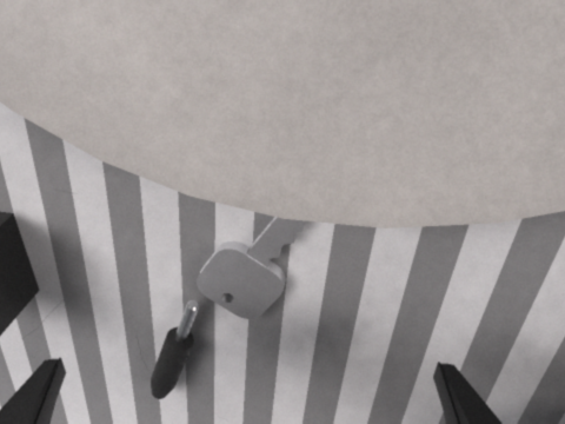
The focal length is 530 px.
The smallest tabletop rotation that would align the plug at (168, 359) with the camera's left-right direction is 69 deg.
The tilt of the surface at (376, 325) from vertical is 90 deg.
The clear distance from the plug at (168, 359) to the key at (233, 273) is 0.2 inches.
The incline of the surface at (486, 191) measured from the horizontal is 14 deg.
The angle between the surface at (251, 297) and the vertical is 90 deg.
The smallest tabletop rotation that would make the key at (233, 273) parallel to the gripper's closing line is 59 deg.
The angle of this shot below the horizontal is 55 deg.
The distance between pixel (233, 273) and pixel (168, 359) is 1.7 inches.
